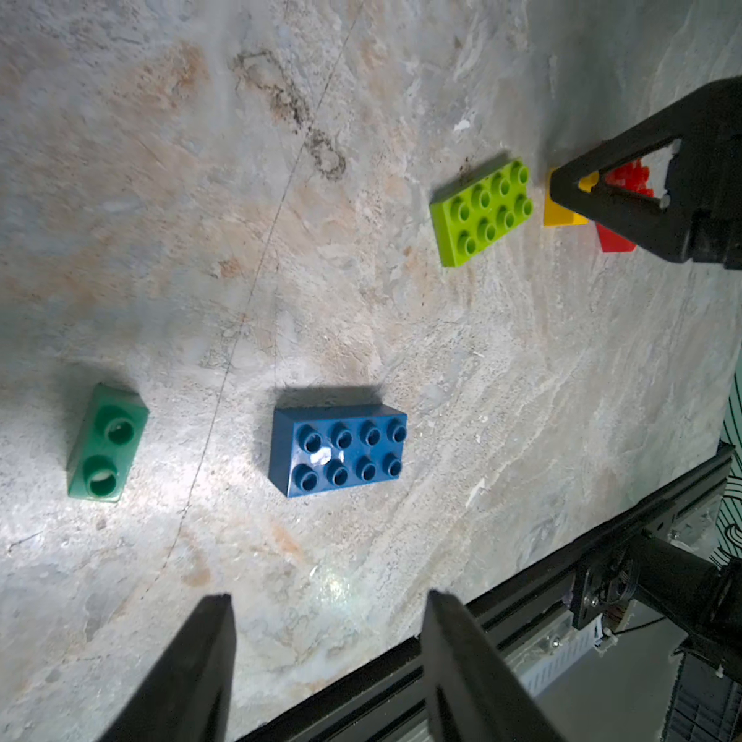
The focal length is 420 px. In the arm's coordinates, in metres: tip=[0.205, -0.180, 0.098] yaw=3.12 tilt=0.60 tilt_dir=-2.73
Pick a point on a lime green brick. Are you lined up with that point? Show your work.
Lime green brick: pixel (488, 207)
Spot straight below the gripper: (208, 464)
Error right in the picture ≈ 0.144 m
Error up in the picture ≈ 0.101 m
Picture right, in the arm's axes = (cos(yaw), sin(yaw)) = (cos(3.12), sin(3.12)) = (-1.000, 0.022)
Picture up, in the arm's axes = (-sin(yaw), cos(yaw)) = (-0.022, -1.000)
Move = error right × picture right + error up × picture up = 0.144 × (-1.000, 0.022) + 0.101 × (-0.022, -1.000) = (-0.146, -0.098) m
New position = tip + move = (0.205, -0.180) + (-0.146, -0.098) = (0.059, -0.278) m
Distance to move = √((-0.146)² + (-0.098)²) = 0.176 m
Lined up (within 0.02 m)? 0.176 ≥ 0.02, so no
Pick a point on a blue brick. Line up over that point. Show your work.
Blue brick: pixel (336, 446)
Spot straight below the gripper: (208, 464)
Error right in the picture ≈ 0.049 m
Error up in the picture ≈ 0.003 m
Picture right, in the arm's axes = (cos(yaw), sin(yaw)) = (cos(3.12), sin(3.12)) = (-1.000, 0.022)
Picture up, in the arm's axes = (-sin(yaw), cos(yaw)) = (-0.022, -1.000)
Move = error right × picture right + error up × picture up = 0.049 × (-1.000, 0.022) + 0.003 × (-0.022, -1.000) = (-0.049, -0.002) m
New position = tip + move = (0.205, -0.180) + (-0.049, -0.002) = (0.156, -0.182) m
Distance to move = √((-0.049)² + (-0.002)²) = 0.049 m
Lined up before moving (within 0.02 m)? 0.049 ≥ 0.02, so no
